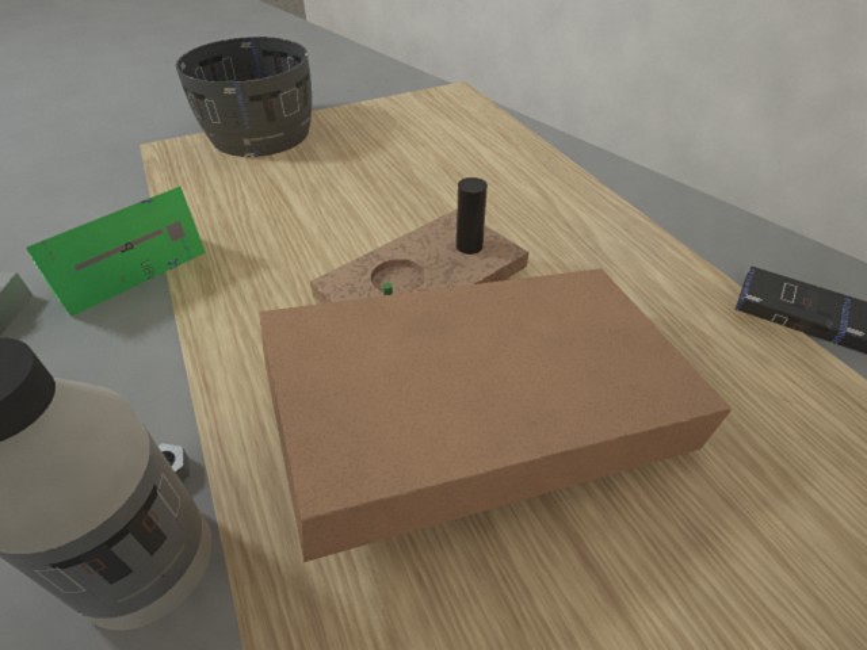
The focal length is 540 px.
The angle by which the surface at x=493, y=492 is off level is 90°.
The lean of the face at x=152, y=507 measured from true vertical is 0°.
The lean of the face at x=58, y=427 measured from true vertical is 31°.
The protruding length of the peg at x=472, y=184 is 4.9 cm.
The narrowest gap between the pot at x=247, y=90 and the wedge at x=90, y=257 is 11.6 cm.
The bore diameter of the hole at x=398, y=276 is 3.6 cm.
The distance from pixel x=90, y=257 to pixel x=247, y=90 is 19.7 cm.
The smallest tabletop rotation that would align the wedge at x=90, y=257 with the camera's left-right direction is 45°.
